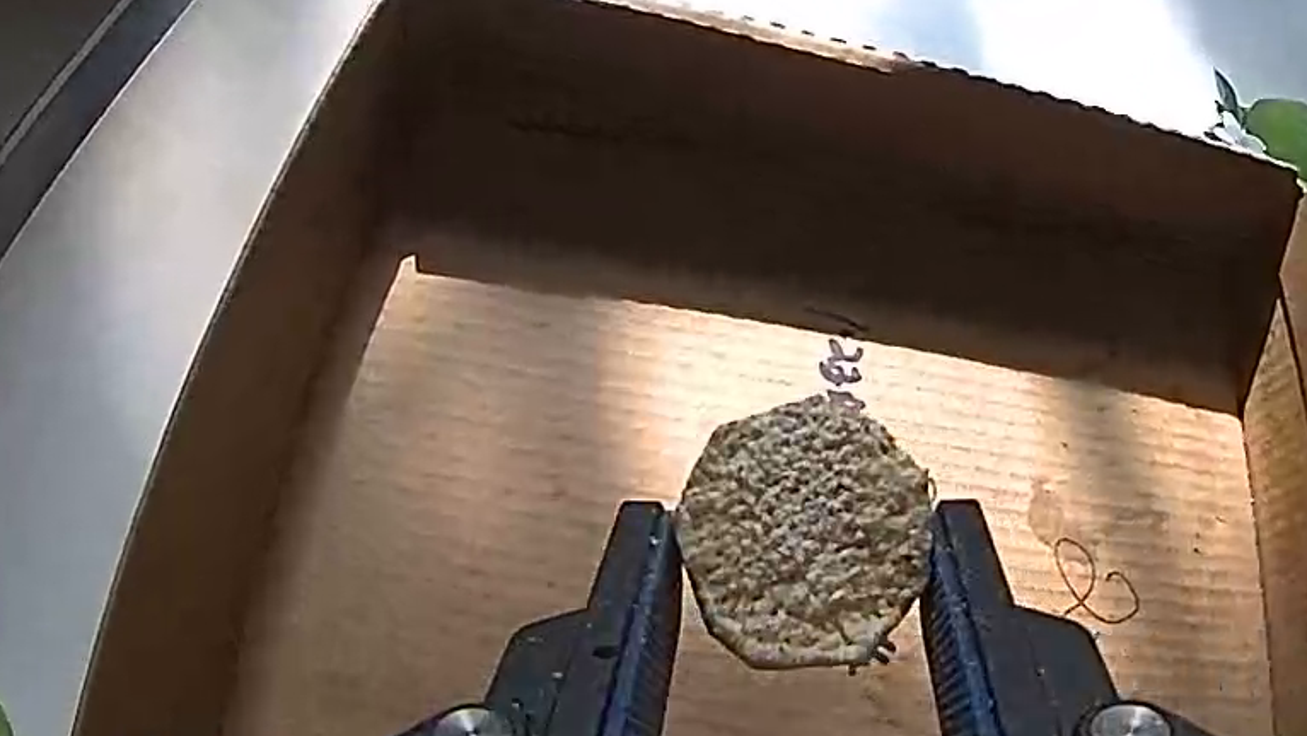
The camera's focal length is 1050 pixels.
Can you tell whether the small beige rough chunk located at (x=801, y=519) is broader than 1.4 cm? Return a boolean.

True

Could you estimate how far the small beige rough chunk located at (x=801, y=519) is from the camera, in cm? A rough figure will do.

12 cm

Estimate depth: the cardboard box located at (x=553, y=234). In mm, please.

210 mm

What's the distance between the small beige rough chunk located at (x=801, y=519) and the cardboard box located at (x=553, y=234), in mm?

110 mm

